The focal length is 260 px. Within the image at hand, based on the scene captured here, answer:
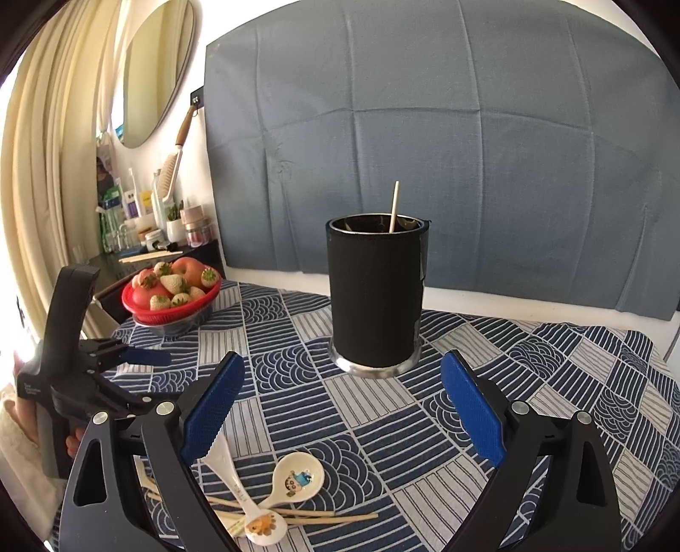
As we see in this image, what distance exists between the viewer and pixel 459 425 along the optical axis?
8.00 inches

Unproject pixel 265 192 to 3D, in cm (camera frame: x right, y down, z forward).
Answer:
(-15.0, -18.6, 50.1)

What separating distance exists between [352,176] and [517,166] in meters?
0.28

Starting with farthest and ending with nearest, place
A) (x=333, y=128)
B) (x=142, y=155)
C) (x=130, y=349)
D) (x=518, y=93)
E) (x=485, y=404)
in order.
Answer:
(x=142, y=155) → (x=333, y=128) → (x=518, y=93) → (x=130, y=349) → (x=485, y=404)

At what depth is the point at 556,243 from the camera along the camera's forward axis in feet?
1.03

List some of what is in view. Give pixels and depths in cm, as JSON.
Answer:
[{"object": "cloth", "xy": [553, 382], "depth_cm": 21.8}]

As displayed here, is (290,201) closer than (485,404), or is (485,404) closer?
(485,404)

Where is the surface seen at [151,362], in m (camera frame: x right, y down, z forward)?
(-0.201, 0.086, 0.218)

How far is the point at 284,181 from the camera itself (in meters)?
0.47

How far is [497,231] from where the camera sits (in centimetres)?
35.7

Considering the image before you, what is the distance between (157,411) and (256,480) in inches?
6.35

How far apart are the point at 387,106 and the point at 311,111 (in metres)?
0.14

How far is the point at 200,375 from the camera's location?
279 millimetres

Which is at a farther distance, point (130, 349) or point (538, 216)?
point (538, 216)

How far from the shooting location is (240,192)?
0.53 meters

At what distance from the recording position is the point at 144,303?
30.5 centimetres

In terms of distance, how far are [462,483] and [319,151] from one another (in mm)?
498

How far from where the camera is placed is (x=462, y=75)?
0.27 m
